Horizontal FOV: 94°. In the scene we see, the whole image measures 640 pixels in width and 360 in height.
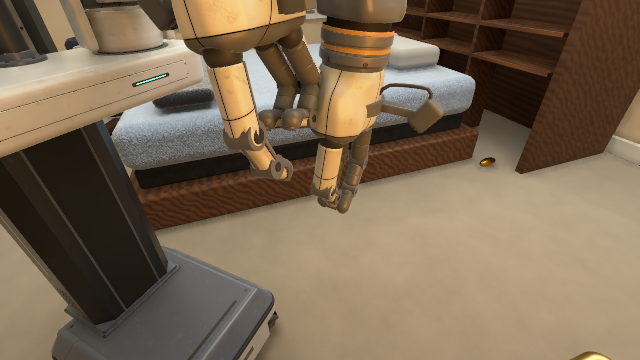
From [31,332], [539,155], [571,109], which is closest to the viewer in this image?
[31,332]

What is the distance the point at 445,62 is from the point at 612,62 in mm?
1788

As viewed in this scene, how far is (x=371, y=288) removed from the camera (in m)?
1.31

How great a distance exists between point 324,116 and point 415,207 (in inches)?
64.29

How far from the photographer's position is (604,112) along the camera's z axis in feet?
6.44

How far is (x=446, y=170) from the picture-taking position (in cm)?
208.4

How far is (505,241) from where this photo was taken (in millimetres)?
1521

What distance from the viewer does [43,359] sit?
1.10 meters

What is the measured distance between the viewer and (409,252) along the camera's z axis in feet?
4.85

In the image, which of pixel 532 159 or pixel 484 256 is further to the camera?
pixel 532 159

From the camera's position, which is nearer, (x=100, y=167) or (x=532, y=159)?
(x=100, y=167)

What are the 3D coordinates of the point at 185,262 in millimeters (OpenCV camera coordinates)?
(-507, 311, 1130)

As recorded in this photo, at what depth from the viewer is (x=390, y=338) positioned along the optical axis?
1.13m

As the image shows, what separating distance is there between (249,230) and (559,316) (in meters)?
1.43

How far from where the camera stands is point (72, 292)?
82.3cm

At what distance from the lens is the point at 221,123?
4.929 feet

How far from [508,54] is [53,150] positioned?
101.03 inches

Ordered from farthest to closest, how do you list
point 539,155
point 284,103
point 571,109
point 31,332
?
point 539,155, point 571,109, point 31,332, point 284,103

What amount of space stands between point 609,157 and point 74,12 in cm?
301.8

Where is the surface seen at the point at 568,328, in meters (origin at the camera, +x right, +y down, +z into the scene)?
(0.949, 0.567, 1.144)

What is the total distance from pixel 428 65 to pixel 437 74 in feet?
0.54

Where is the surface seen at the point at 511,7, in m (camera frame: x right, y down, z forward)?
(1.350, -1.216, 2.112)
